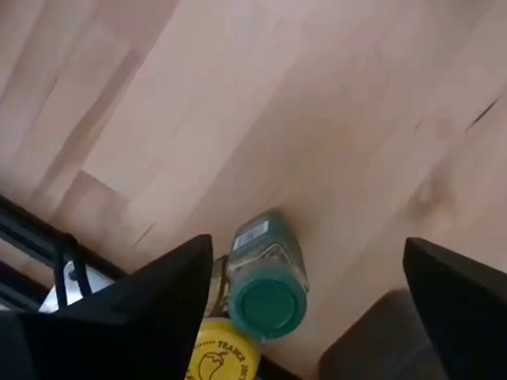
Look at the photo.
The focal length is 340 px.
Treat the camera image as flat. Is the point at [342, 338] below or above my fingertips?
below
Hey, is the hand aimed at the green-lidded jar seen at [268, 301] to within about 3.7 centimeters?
no
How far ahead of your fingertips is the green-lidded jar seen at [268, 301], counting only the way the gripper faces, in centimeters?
~6.1 centimeters
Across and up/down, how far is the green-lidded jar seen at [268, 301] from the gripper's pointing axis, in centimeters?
1.1 centimeters left; 6.5 centimeters down
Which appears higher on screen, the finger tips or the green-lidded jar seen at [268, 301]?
the finger tips
